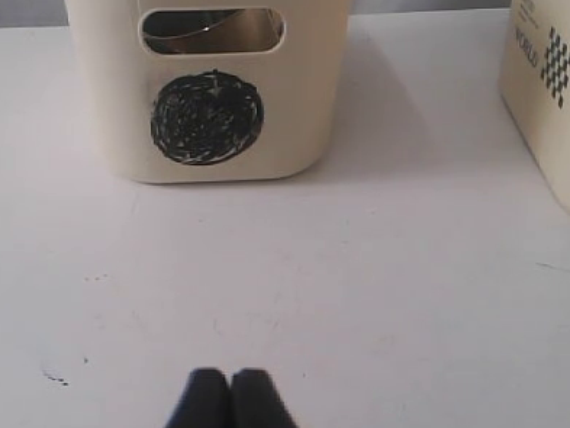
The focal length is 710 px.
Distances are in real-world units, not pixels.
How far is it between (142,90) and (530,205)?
247 millimetres

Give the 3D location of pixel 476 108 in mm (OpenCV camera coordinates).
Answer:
(144, -80, 562)

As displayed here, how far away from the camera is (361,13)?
2.426 ft

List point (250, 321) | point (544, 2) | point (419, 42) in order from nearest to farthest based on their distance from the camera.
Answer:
point (250, 321), point (544, 2), point (419, 42)

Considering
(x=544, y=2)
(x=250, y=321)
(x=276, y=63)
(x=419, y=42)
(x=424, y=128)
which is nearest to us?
(x=250, y=321)

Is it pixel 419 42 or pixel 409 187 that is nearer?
pixel 409 187

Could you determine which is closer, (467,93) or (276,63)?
(276,63)

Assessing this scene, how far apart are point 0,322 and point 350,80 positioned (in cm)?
35.5

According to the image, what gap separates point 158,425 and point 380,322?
0.12 metres

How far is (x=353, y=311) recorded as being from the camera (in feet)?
1.21

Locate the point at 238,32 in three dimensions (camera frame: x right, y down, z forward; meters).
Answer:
(-0.028, -0.107, 0.425)

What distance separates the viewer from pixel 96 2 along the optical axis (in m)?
0.37

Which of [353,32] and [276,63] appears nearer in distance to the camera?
[276,63]

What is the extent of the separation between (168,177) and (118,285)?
9.6 centimetres

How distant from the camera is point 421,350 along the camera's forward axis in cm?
34.9

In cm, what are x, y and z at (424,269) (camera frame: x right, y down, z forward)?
(7.6, 3.0, 40.0)

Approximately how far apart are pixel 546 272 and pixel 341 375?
5.60 inches

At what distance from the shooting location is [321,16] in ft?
1.30

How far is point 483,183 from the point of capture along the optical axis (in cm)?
47.7

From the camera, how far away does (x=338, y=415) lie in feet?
1.02

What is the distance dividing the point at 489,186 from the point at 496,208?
0.02m

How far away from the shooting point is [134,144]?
1.407ft

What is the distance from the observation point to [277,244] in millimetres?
412
